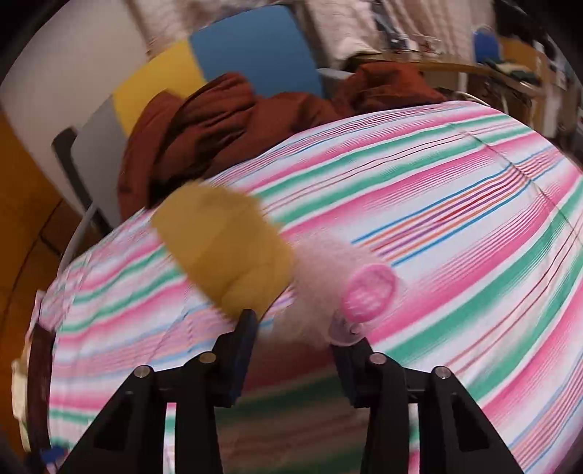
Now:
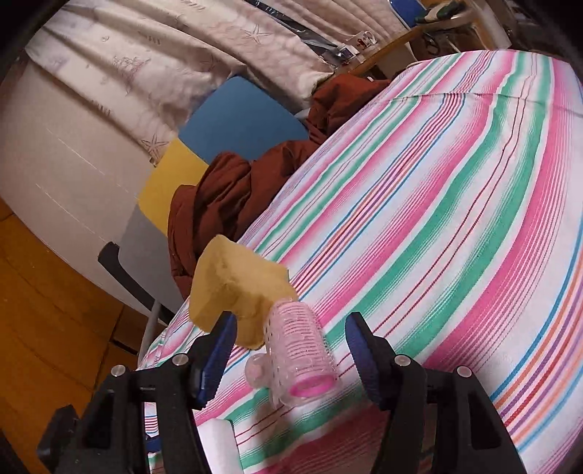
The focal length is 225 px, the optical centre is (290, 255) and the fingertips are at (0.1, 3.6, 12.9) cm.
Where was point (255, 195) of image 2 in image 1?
[248, 139]
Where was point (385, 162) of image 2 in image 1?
[429, 194]
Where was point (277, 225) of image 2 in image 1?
[262, 190]
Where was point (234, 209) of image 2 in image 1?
[217, 143]
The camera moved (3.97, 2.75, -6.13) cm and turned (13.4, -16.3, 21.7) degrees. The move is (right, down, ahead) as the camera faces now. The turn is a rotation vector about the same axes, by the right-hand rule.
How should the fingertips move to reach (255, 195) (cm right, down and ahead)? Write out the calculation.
Match in image 1: (248, 139)
Lens distortion: too large to triangulate
Depth by eye: about 35.4 cm
Right of the camera: about -5.8 cm
Down from the camera: about -9.7 cm
Offset = (right, down, depth) - fingertips = (-5.8, -9.7, 35.4) - (0.1, 3.6, 12.9) = (-5.9, -13.3, 22.5) cm
If I closed now, would that point be between the fingertips? no
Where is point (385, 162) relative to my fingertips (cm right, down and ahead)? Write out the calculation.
Match in image 1: (429, 194)
Lens distortion: significant, but it mostly cancels in the depth
With the camera's turn undone = (429, 194) rotated by (-13.4, 16.3, -21.7) degrees = (491, 173)
Parallax in x = 491 - 385 = 106 px
Pixels from centre = 491 - 290 = 201 px
Depth = (focal length * move right - pixels from centre * move ahead) / parallax = (225 * 3.97 - 201 * (-6.13)) / 106 = (893.25 - (-1232.13)) / 106 = 2125.38 / 106 = 20.1 cm
Right of the camera: about 9.6 cm
Down from the camera: about -9.4 cm
Offset = (right, down, depth) - fingertips = (9.6, -9.4, 20.1) - (0.1, 3.6, 12.9) = (9.5, -13.0, 7.2) cm
If I closed now, would that point be between the fingertips? no
